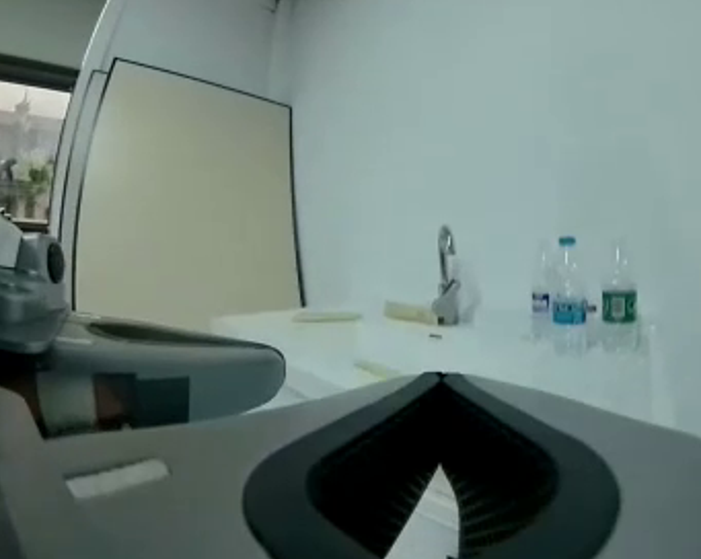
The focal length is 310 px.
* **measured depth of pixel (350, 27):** 1184 mm
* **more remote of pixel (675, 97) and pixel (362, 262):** pixel (362, 262)
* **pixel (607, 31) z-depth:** 413 mm
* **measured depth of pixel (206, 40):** 1526 mm
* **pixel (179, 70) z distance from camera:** 1460 mm
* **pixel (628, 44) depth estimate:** 384 mm
